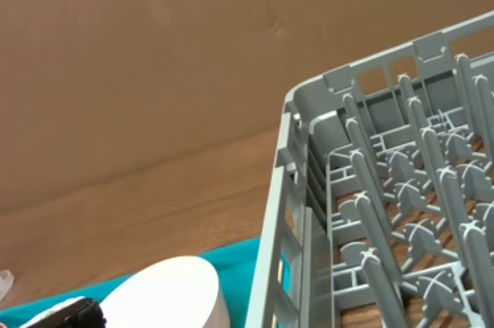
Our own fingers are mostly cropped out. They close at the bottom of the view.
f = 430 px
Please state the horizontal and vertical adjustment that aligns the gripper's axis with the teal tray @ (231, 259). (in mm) Move the gripper 76 millimeters left and 179 millimeters down.
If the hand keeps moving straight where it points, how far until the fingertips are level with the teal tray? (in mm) It's 261 millimeters.
